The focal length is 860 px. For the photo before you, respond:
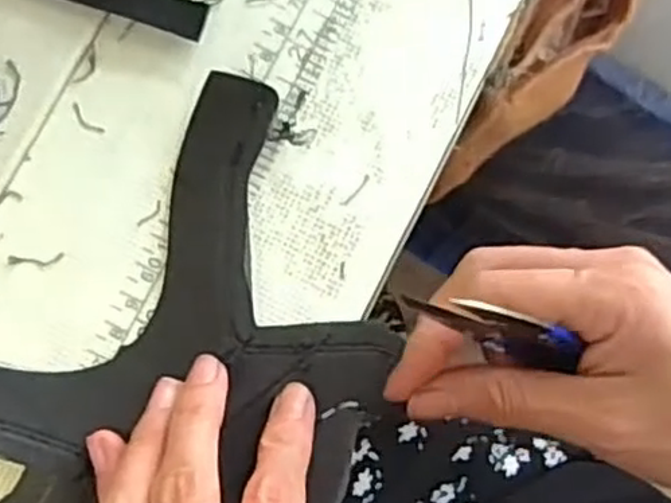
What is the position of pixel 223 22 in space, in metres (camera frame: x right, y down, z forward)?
(-0.035, -0.072, 0.279)

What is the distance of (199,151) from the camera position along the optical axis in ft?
0.878

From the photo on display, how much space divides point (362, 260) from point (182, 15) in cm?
9.5

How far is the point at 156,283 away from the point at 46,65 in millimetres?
75

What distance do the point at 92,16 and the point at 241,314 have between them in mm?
104

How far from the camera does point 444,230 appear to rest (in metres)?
0.953

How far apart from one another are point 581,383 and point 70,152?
0.168m

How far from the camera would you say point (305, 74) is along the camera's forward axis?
0.278 m

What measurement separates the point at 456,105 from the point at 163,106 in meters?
0.093

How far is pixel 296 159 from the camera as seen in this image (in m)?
0.273

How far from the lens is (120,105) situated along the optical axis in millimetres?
273

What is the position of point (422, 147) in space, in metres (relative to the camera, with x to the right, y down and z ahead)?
(0.028, -0.033, 0.276)

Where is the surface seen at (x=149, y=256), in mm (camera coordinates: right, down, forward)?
(-56, 2, 264)

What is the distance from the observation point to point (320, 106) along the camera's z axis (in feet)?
0.906

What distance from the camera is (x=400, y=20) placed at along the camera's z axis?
28.4cm

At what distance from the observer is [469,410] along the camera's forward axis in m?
0.248

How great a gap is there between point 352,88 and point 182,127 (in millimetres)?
55

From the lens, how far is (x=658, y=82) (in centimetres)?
50.6
